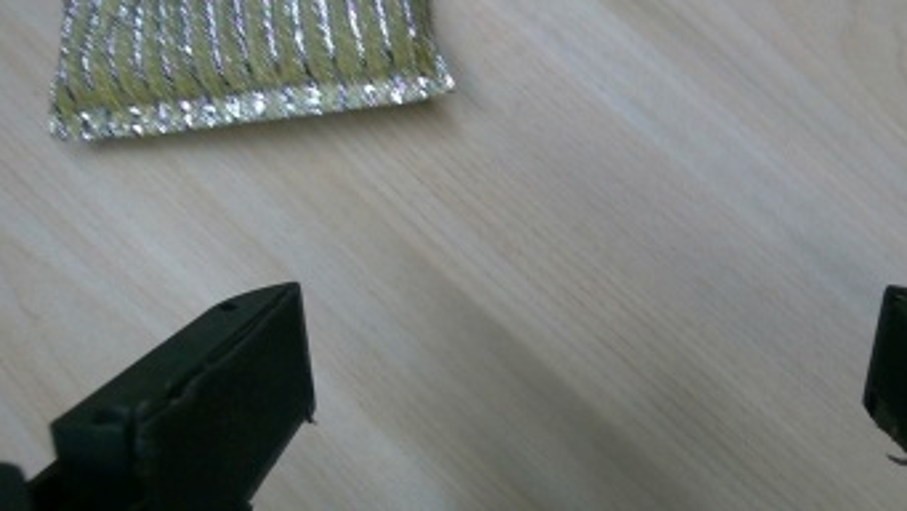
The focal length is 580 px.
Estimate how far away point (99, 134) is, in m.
0.138
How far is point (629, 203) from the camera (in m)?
0.141
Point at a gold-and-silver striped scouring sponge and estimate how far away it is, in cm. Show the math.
Pixel: (222, 35)
Edge pixels: (62, 42), (434, 42)
Apparent size = 434 - 62 = 372 px
Real size ≈ 8.6 cm
Depth = focal length · real size / apparent size = 580 · 8.6 / 372 = 13.4 cm
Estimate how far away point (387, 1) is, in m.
0.137
